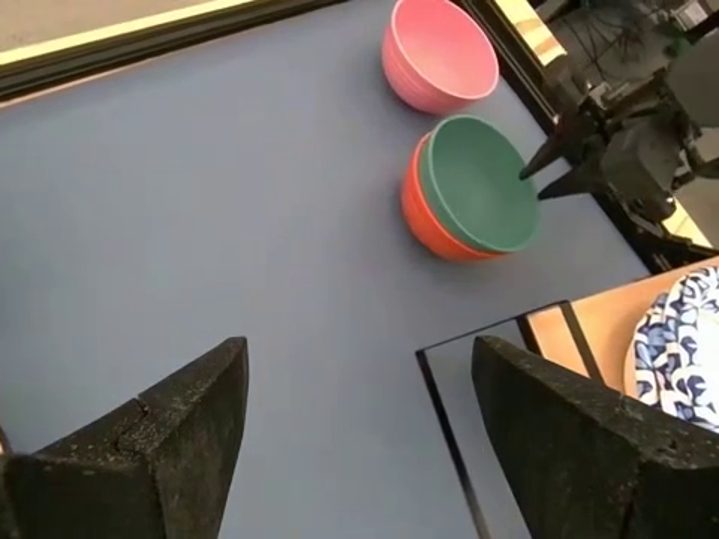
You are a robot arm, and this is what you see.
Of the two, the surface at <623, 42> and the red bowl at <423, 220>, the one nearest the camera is the red bowl at <423, 220>.
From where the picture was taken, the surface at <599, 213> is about 738 mm away.
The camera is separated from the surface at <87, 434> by 59 mm.
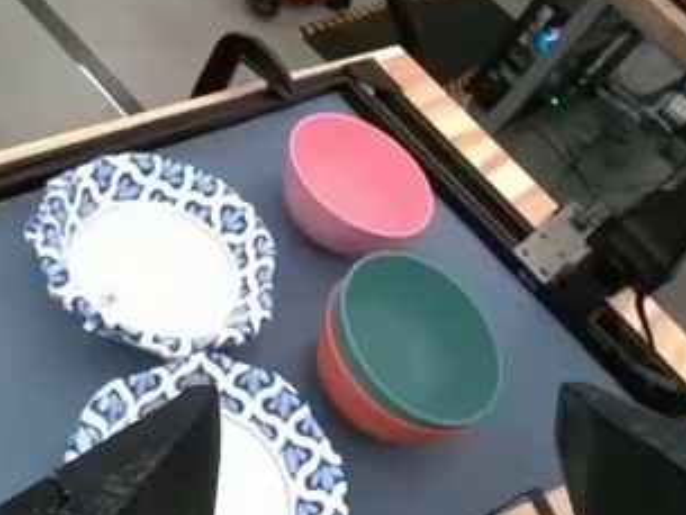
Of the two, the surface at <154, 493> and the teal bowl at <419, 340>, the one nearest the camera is the surface at <154, 493>.
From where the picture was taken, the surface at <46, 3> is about 2078 mm away.
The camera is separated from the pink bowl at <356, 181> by 734 mm.
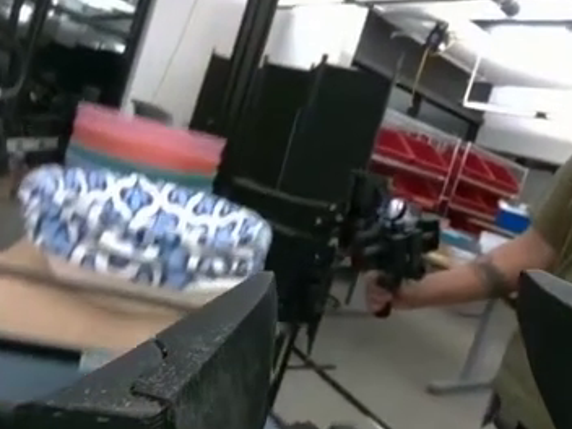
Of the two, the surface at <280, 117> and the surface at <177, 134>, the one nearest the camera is the surface at <177, 134>.
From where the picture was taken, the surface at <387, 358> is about 4005 mm away.
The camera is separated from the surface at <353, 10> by 5082 mm.
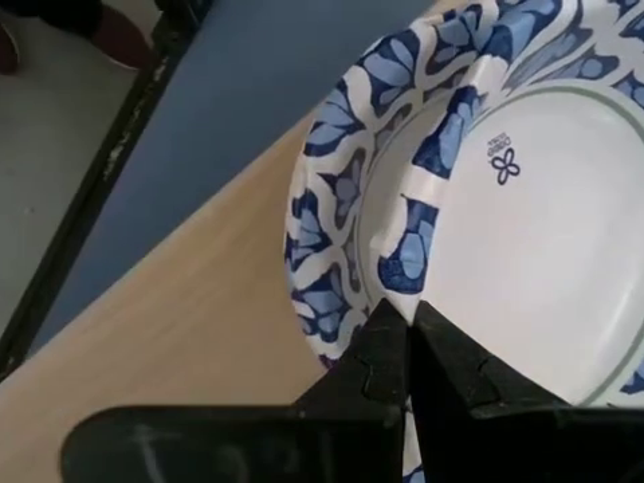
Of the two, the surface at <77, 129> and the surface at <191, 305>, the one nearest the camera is the surface at <191, 305>.
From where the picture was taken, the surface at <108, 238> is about 315 mm away.
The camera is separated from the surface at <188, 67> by 313 mm.
